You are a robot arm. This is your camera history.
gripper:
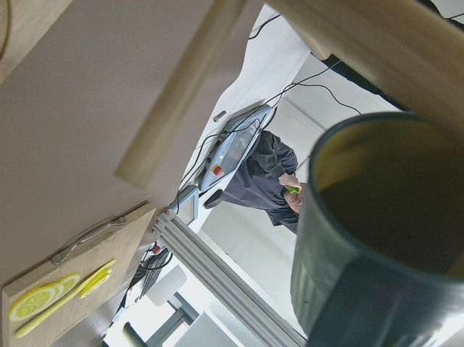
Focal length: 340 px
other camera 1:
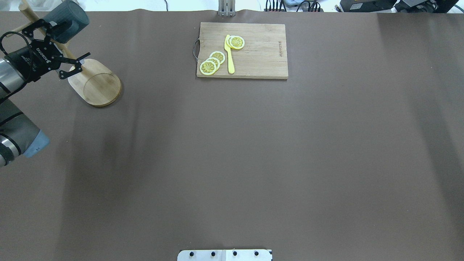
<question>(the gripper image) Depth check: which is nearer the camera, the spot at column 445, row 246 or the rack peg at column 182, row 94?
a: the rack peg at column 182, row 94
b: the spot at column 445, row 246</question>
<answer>a: the rack peg at column 182, row 94</answer>
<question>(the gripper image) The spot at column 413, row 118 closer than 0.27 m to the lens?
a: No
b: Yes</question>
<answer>b: Yes</answer>
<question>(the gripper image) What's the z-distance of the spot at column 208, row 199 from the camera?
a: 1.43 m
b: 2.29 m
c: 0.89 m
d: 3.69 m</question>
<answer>a: 1.43 m</answer>
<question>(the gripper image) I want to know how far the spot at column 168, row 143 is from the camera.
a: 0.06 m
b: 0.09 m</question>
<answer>b: 0.09 m</answer>
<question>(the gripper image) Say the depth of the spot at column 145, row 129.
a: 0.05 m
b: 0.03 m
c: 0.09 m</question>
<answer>c: 0.09 m</answer>
